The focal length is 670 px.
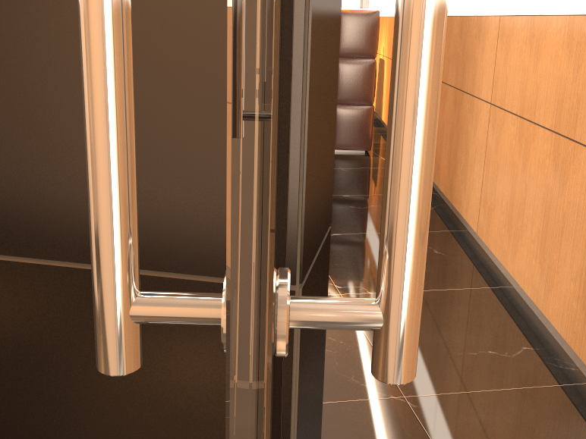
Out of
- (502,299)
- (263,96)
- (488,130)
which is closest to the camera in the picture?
(263,96)

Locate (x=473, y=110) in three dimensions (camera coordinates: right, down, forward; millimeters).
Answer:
(1196, -725, 4449)

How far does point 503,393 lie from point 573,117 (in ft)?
3.90

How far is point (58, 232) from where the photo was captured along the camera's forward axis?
4.19ft

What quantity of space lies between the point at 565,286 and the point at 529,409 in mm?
610

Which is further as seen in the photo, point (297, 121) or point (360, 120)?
point (360, 120)

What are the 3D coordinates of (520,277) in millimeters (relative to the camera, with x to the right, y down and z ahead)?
(1167, 295, 3471)

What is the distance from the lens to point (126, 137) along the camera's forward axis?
33 cm

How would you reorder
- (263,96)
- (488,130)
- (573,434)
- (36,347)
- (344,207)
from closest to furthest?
1. (263,96)
2. (36,347)
3. (573,434)
4. (488,130)
5. (344,207)

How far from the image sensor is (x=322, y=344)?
5.34 ft

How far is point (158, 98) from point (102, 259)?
867mm

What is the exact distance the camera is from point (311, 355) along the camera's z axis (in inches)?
56.6

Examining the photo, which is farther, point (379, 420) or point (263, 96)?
point (379, 420)

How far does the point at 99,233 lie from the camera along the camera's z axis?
338 mm

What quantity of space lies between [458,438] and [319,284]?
1.22 meters

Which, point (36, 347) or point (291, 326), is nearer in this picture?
point (291, 326)

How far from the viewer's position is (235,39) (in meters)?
0.25

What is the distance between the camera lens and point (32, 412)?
1.41 meters

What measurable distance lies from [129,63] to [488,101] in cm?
405

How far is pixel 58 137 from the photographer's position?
1.22m

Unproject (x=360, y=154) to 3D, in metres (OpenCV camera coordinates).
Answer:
(0.72, -0.70, 7.23)

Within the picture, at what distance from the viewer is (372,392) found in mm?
2646

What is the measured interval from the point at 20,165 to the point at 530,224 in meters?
2.69
